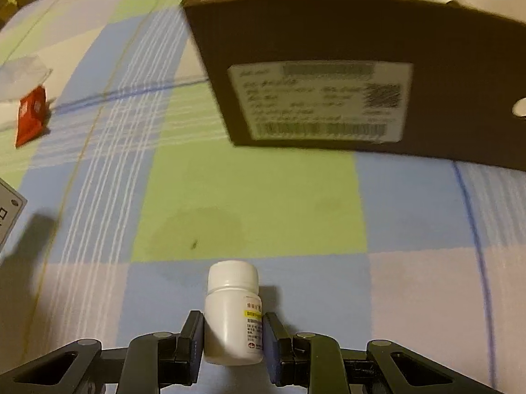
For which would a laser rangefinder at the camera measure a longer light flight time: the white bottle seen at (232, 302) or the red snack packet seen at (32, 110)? the red snack packet
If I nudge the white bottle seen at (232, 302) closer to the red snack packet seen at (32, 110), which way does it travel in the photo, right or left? left
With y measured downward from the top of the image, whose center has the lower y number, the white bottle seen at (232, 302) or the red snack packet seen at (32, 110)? the red snack packet
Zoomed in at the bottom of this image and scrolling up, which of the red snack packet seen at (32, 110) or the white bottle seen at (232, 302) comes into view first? the white bottle
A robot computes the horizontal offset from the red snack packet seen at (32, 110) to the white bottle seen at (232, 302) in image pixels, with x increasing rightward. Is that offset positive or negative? positive
